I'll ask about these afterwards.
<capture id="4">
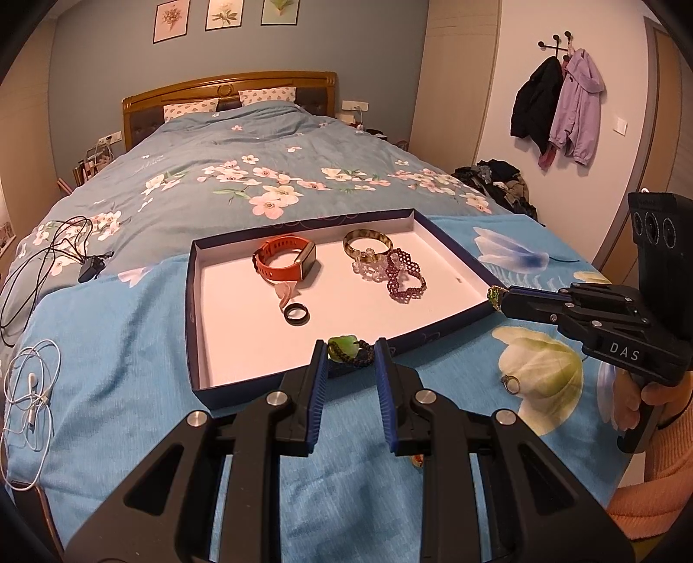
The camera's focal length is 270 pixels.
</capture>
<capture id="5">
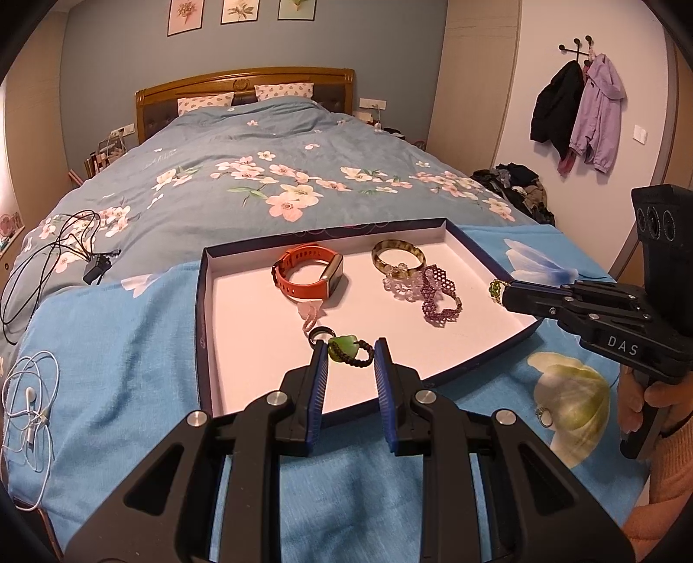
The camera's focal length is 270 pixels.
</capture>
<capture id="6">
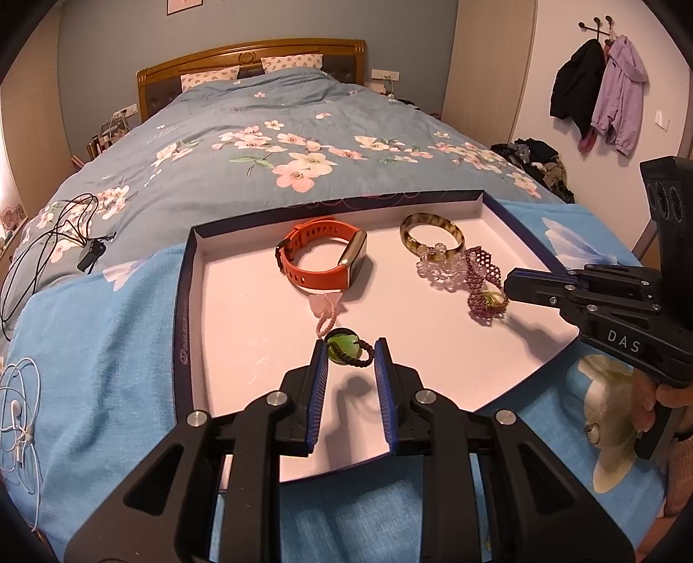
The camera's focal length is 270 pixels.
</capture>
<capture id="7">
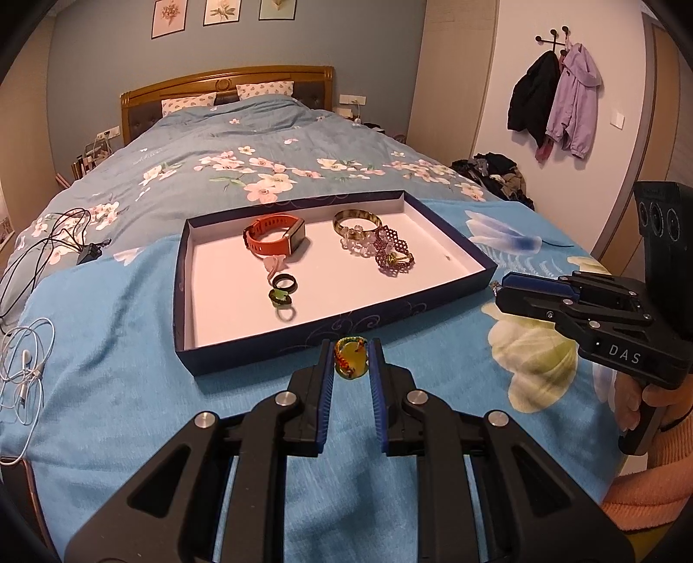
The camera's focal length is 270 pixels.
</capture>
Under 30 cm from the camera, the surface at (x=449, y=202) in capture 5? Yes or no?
No.
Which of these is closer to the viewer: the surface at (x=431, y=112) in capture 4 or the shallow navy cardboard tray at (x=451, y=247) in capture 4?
The shallow navy cardboard tray at (x=451, y=247) in capture 4.
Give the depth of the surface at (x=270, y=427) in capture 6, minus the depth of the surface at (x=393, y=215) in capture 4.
-29.8 cm.
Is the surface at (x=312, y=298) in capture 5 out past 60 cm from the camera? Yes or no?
No.
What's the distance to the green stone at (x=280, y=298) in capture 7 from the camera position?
21.8 cm.
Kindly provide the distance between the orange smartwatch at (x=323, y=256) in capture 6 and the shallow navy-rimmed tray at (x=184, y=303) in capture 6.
11.3 cm.
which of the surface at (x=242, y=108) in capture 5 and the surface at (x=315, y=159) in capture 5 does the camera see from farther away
The surface at (x=242, y=108) in capture 5.
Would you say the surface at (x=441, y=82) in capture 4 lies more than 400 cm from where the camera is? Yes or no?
No.
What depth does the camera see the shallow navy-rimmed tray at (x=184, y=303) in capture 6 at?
14.4 cm.
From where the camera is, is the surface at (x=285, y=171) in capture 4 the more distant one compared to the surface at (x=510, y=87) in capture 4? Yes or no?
No.
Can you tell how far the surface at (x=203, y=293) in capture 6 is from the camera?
17.9 cm.
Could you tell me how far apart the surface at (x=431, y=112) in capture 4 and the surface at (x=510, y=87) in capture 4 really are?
91.5 cm.
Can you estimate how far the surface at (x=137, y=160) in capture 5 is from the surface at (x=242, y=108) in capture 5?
91.4 cm.
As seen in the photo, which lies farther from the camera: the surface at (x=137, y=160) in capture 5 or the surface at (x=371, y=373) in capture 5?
The surface at (x=137, y=160) in capture 5.
